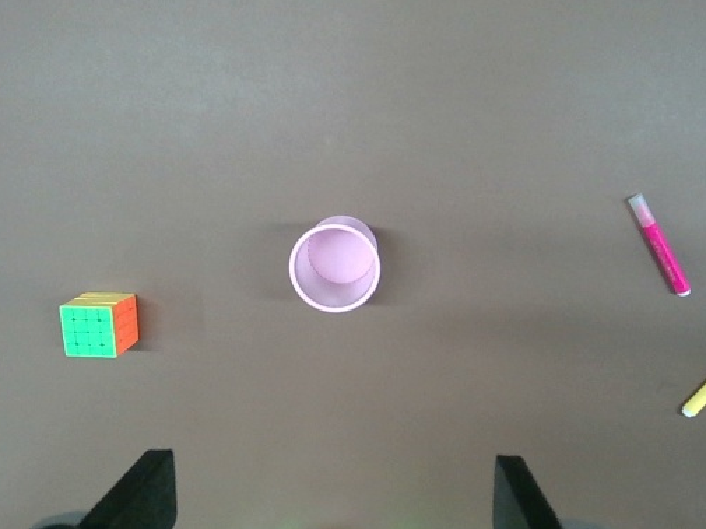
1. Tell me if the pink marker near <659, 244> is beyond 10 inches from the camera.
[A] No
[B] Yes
[B]
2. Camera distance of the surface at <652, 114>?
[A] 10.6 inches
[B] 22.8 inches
[B]
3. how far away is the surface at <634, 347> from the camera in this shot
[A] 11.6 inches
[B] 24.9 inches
[B]
